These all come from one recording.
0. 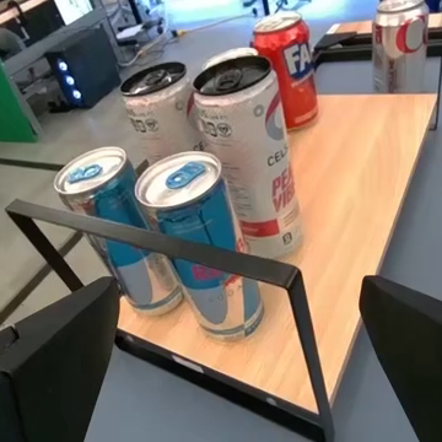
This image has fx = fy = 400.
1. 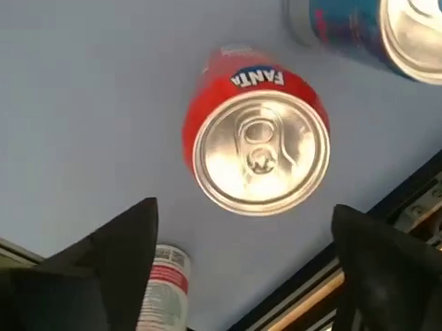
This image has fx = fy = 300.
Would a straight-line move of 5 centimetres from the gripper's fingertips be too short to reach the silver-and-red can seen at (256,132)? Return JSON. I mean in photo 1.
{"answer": false}
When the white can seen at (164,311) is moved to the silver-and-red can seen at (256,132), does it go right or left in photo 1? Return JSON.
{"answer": "right"}
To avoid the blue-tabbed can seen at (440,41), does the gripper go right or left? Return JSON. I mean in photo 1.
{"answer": "left"}
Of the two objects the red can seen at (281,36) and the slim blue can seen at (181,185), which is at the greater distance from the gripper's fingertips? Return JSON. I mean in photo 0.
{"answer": "red can"}
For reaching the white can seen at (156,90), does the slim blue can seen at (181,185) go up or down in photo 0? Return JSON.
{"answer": "up"}
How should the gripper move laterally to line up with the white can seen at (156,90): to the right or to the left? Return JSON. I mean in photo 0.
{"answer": "left"}
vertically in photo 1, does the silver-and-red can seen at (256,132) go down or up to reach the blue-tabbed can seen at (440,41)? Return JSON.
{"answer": "up"}
